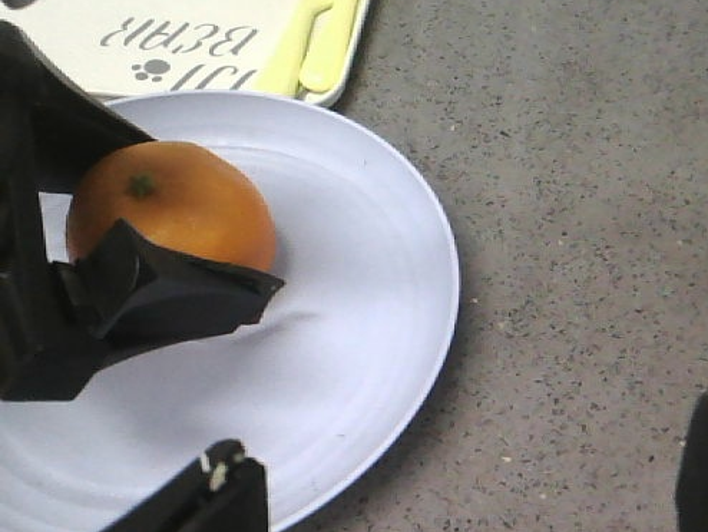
Prompt: Sideways and up-down adjustment to point the claw at the orange at 182,197?
Response: Left by 10.2 cm / up by 1.3 cm.

Prompt: The gripper needs to line up with the plate at 317,386; what side-to-side move does that take?
Response: Left by 5.8 cm.

Prompt: how much further does the gripper need to advance to be level with the plate at 317,386
Response: 14.7 cm.

